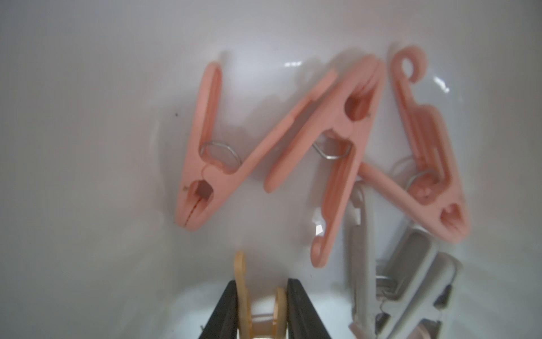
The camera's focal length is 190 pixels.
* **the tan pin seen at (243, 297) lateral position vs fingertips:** Left 1 cm.
